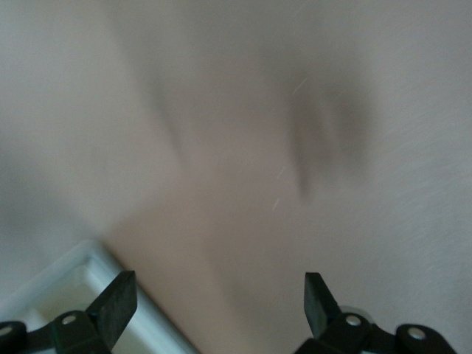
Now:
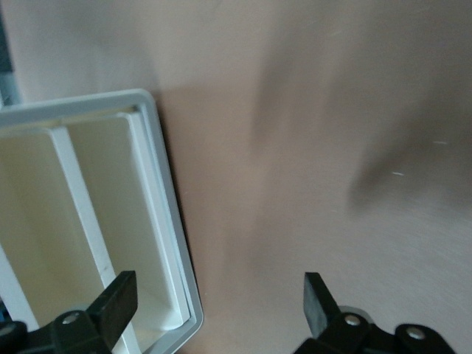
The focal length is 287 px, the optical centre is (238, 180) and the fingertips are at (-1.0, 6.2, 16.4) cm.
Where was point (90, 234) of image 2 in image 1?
out of view
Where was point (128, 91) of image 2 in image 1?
[76, 247]
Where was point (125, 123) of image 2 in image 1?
[82, 272]
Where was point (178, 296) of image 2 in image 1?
out of view
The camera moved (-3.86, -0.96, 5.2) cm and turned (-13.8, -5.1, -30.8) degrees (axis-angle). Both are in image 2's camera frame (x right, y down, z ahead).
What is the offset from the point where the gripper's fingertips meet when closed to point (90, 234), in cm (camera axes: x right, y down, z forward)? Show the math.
In image 1: out of view, so can't triangulate
Estimated depth ~ 24.5 cm
Right of the camera = (x - centre x) * depth / focal length = (90 - 238) * 24.5 / 287 = -12.6 cm
Down from the camera = (y - centre y) * depth / focal length = (234 - 180) * 24.5 / 287 = 4.6 cm
From the fingertips = (right, down, depth) - fingertips = (-12.6, 4.6, 24.5) - (-1.0, 6.2, 16.4) = (-11.6, -1.6, 8.1) cm
Between the fingers? no
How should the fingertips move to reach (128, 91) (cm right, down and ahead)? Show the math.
In image 1: (76, 247)
Lens distortion: small, but the shift is too small to rely on once the turn is undone
Estimated depth ~ 25.7 cm
Right of the camera = (x - centre x) * depth / focal length = (128 - 238) * 25.7 / 287 = -9.9 cm
Down from the camera = (y - centre y) * depth / focal length = (91 - 180) * 25.7 / 287 = -8.0 cm
From the fingertips = (right, down, depth) - fingertips = (-9.9, -8.0, 25.7) - (-1.0, 6.2, 16.4) = (-8.9, -14.2, 9.3) cm
Between the fingers? no
